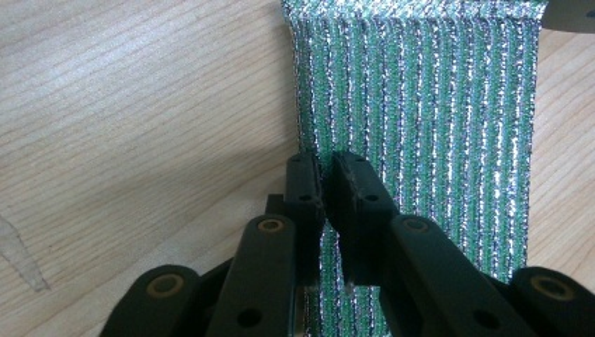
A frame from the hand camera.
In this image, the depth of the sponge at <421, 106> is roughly 102 mm.
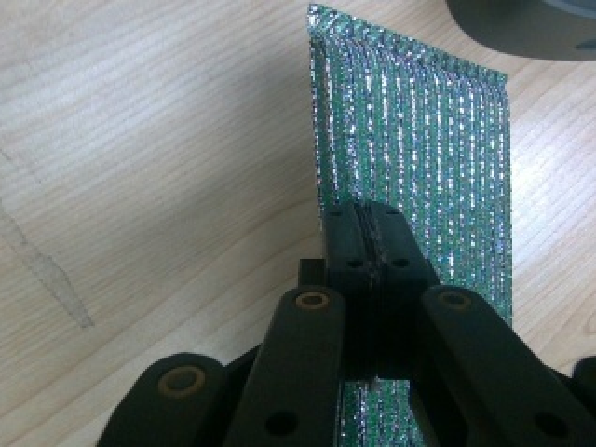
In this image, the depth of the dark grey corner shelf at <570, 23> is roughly 134 mm.
